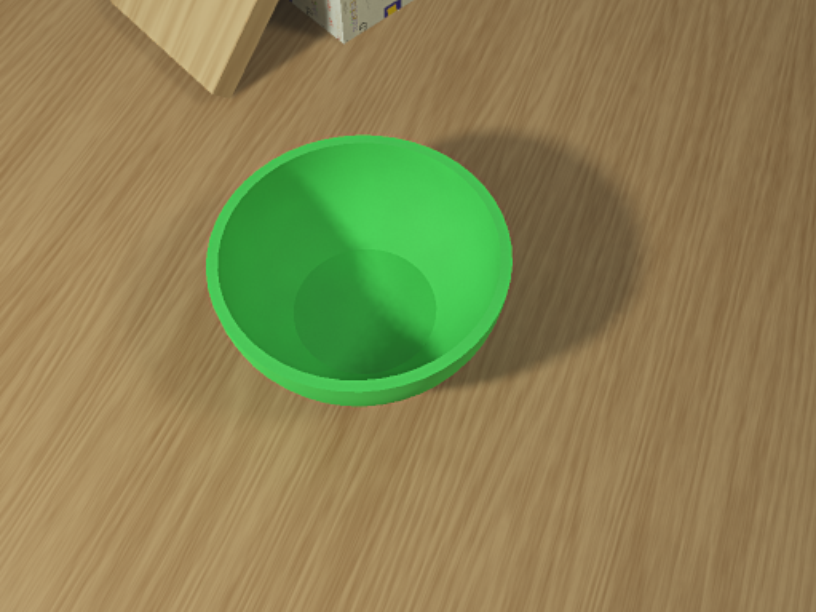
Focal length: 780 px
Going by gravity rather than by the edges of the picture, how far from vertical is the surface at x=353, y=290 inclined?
90°.

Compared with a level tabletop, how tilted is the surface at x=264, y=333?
53°.

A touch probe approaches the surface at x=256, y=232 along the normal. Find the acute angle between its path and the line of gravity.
69°.

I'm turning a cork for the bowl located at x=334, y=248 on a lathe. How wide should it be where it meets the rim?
9.2 centimeters.

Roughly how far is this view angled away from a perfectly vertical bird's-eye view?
30°.

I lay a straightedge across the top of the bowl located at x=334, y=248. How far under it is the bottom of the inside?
3.8 centimeters.

